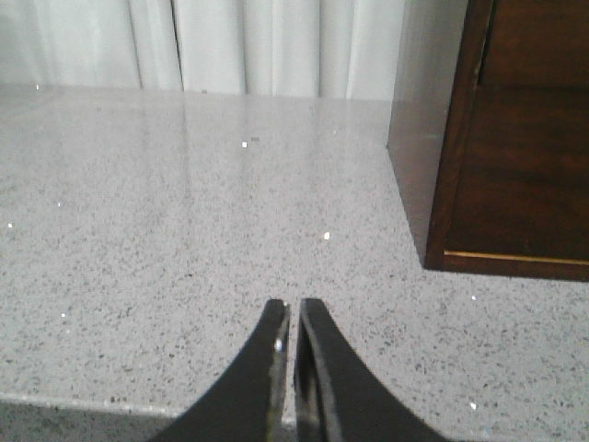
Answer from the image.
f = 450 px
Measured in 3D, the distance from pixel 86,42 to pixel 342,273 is 63.6 centimetres.
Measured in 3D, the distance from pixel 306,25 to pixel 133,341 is 55.7 centimetres.
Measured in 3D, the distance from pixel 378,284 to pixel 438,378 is 7.1 centimetres.
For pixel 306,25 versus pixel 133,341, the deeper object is pixel 306,25.
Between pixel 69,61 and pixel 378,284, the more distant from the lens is pixel 69,61.
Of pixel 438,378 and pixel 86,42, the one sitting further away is pixel 86,42.
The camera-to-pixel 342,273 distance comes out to 27.6 centimetres.
